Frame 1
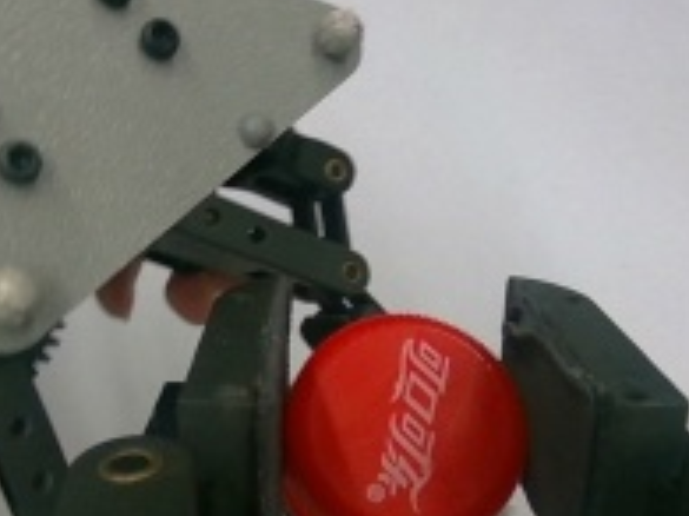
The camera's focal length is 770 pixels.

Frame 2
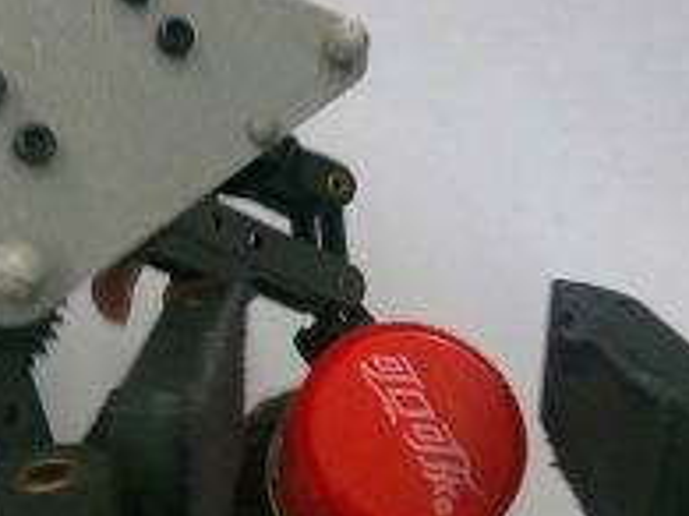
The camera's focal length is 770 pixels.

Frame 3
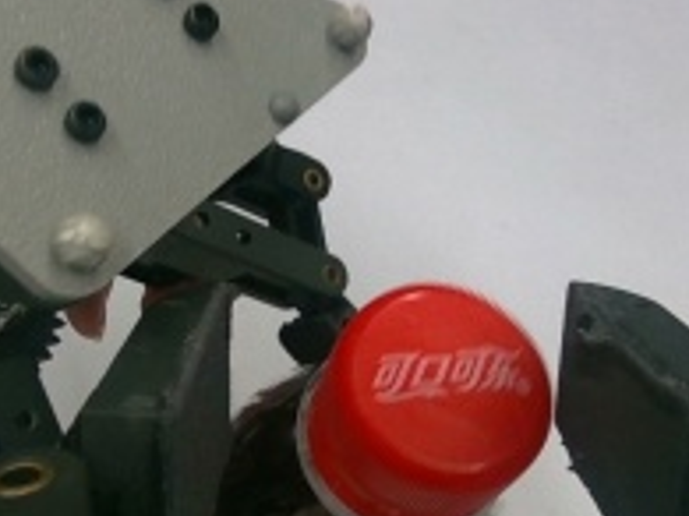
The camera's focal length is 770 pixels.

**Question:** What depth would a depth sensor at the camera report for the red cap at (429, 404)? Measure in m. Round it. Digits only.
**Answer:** 0.09

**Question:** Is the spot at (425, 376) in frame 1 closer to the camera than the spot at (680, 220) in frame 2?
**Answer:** Yes

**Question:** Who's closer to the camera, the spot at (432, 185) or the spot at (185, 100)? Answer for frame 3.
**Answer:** spot at (185, 100)

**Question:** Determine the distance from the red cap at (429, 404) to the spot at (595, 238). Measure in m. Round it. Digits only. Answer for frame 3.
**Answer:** 0.30

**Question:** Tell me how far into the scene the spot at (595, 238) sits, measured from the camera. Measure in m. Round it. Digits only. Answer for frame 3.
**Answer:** 0.37

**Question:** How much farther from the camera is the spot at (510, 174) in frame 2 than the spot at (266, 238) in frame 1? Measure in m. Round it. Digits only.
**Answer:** 0.21

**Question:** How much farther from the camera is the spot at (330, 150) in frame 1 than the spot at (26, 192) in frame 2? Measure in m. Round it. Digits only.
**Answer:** 0.10

